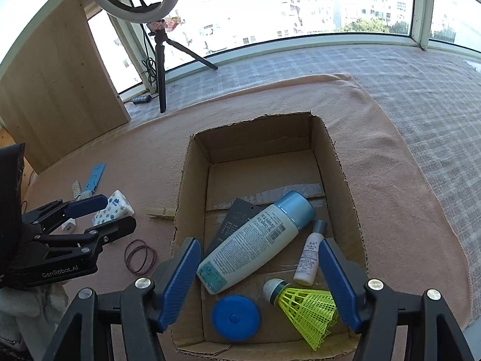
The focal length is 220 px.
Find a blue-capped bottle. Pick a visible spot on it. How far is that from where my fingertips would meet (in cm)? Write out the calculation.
Where the fingertips would meet: at (260, 244), depth ≈ 12.9 cm
Blue-capped bottle: at (254, 242), depth ≈ 21.1 cm
Ahead = object depth − fingertip depth = 21.1 − 12.9 = 8.2 cm
Right of the fingertips ≈ -0.5 cm
Down from the fingertips ≈ 2.2 cm
Straight-line distance = √(ahead² + right² + down²) = √(8.2² + (-0.5)² + 2.2²) = 8.5 cm
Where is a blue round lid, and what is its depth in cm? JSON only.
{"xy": [236, 318], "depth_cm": 18.3}
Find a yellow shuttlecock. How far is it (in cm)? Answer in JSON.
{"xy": [302, 308], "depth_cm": 15.4}
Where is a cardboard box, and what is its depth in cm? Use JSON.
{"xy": [184, 187], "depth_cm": 23.4}
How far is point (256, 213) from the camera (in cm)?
25.9
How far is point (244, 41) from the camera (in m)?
0.51
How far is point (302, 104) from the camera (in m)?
0.36
